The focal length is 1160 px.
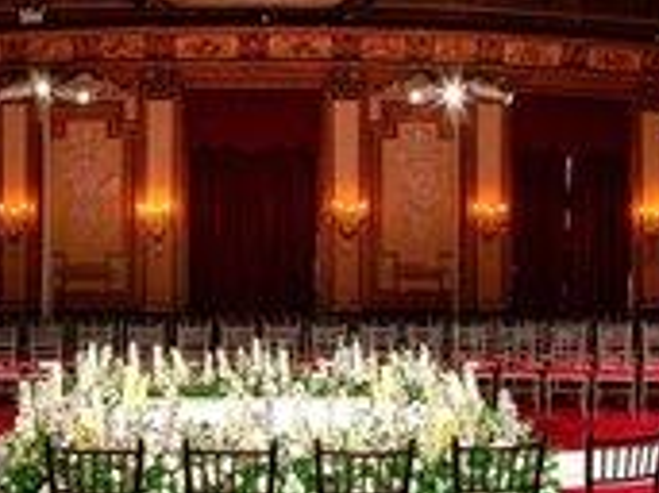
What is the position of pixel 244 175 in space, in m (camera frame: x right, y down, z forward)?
(-1.19, -0.99, 15.94)

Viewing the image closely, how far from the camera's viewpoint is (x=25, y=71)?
15405 mm

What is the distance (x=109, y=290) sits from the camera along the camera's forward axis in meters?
15.6

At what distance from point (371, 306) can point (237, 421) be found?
377 inches

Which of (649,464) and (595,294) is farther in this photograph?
(595,294)

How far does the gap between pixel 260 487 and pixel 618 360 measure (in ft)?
25.4

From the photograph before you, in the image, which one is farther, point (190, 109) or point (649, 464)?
point (190, 109)

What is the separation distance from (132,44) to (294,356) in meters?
5.40

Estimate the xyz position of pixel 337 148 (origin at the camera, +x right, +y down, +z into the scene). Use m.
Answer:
(0.08, -1.33, 15.65)

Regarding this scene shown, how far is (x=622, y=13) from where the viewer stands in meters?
15.7

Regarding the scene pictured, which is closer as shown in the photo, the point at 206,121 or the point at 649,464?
the point at 649,464

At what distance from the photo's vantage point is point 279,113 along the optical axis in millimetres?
15795

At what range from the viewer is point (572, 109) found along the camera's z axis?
16439 mm

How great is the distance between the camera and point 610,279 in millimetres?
16686

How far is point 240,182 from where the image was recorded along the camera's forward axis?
16.0 meters

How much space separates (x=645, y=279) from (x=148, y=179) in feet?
23.3

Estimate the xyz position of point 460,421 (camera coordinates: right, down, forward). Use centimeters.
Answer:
(66, 89, 600)

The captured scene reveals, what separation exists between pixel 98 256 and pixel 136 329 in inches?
90.3

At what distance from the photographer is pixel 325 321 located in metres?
15.0

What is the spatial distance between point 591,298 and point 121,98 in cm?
716

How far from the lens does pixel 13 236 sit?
51.1 feet
